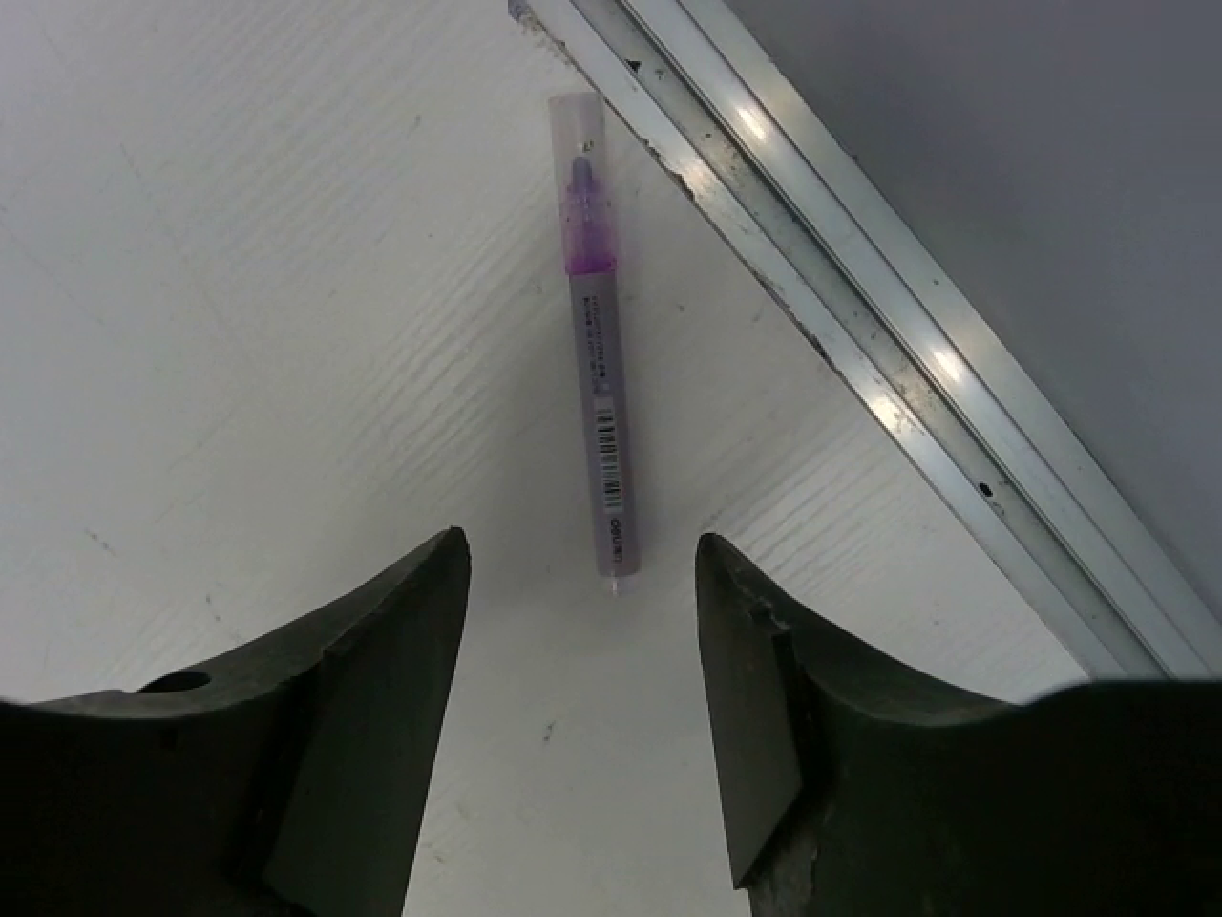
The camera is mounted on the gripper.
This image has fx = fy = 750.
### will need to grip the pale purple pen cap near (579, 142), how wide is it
12 mm

